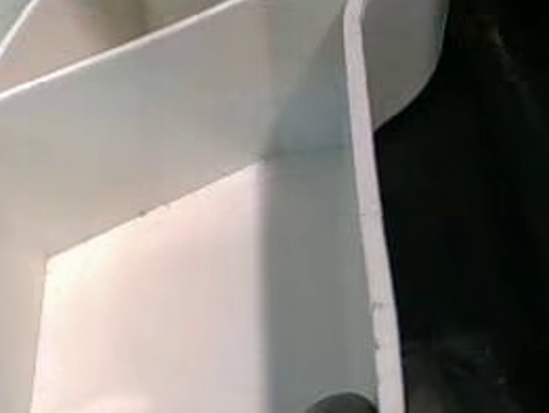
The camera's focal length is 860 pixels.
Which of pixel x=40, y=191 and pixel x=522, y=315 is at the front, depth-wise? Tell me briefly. Pixel x=522, y=315, I think.
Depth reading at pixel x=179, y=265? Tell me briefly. 15.4cm, roughly.
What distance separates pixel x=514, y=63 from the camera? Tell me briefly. About 16.6cm.
